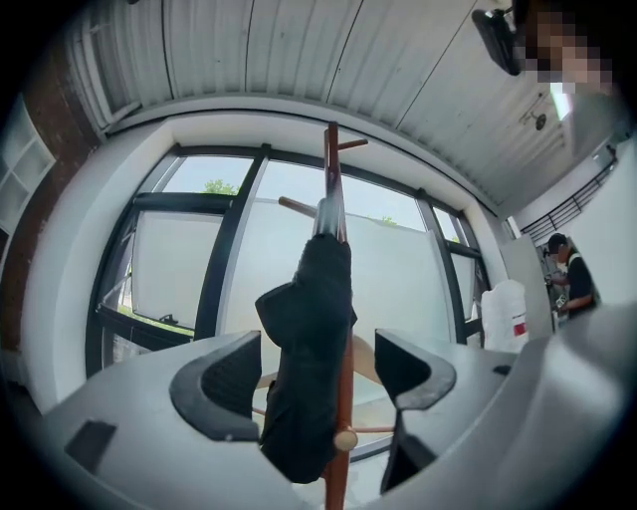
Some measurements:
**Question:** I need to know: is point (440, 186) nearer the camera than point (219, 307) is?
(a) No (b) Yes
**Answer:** a

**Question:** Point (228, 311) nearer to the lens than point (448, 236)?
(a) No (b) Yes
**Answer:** b

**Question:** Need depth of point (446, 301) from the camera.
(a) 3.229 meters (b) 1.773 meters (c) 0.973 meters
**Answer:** c

